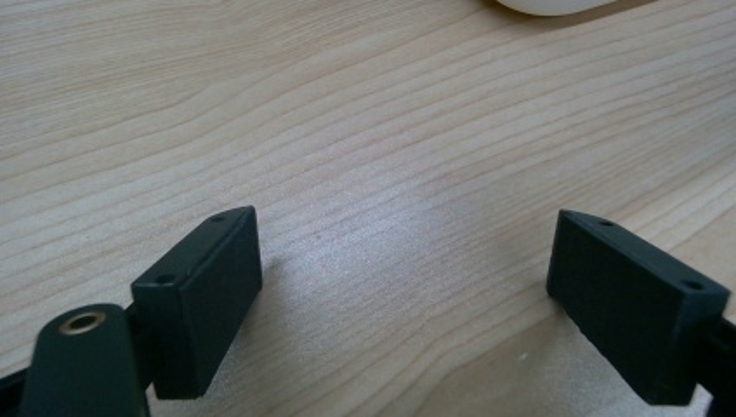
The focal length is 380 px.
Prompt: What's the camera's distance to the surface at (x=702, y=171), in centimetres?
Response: 12.2

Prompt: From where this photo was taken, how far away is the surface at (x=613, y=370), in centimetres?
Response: 9.5

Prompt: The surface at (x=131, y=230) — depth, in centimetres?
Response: 11.2

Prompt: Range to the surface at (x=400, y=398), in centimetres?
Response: 9.2

